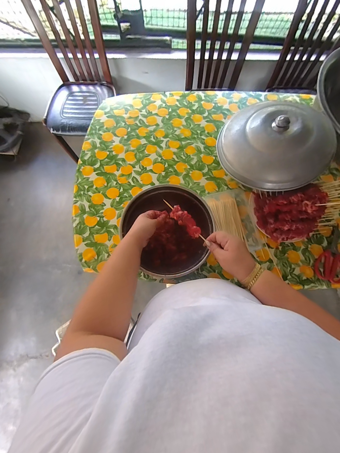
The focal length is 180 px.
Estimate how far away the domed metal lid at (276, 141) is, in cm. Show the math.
Edges: (216, 144), (337, 144)
Real size ≈ 40.1 cm
Apparent size = 337 − 216 = 121 px
Distance = focal length × real size ÷ apparent size = 180 × 40.1 ÷ 121 = 59.7 cm
